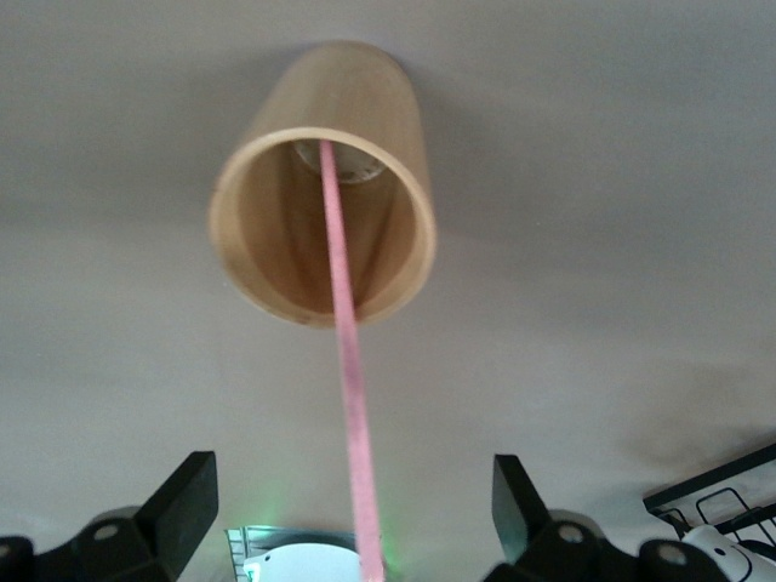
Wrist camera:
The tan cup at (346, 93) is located 0.131 metres from the end effector's fingertips.
